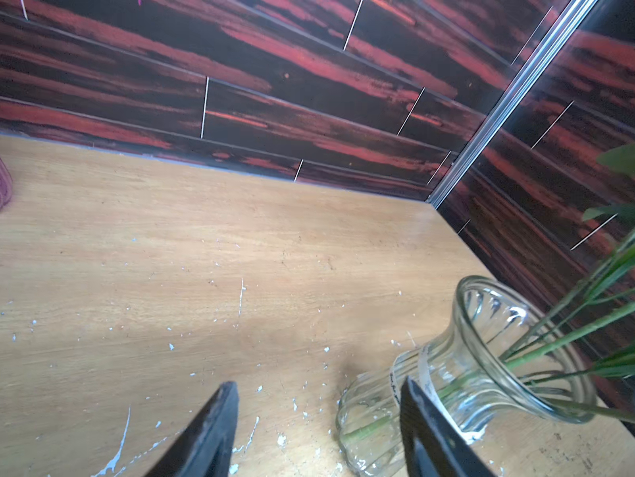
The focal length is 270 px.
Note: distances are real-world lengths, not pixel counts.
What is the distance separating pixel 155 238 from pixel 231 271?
0.379ft

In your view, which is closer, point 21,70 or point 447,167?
point 21,70

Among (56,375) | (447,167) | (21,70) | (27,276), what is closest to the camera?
(56,375)

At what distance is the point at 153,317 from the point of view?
0.987 ft

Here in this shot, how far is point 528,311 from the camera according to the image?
20.5 centimetres

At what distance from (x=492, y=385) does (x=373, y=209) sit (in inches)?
21.36

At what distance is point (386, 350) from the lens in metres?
0.40

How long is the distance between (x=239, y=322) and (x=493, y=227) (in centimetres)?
73.3

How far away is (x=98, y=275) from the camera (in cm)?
30.9

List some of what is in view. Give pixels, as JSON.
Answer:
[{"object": "clear vase", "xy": [454, 363]}]

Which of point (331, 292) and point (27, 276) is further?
point (331, 292)

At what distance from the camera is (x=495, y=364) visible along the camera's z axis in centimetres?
15.5

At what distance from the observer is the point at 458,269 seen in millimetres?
637

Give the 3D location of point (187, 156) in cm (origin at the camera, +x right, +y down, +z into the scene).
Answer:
(-25.8, -15.3, 52.5)

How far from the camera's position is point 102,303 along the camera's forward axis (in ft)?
0.95

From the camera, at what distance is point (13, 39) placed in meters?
0.34

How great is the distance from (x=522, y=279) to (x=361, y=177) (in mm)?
477

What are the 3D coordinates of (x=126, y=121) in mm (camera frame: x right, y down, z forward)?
(-326, -187, 449)
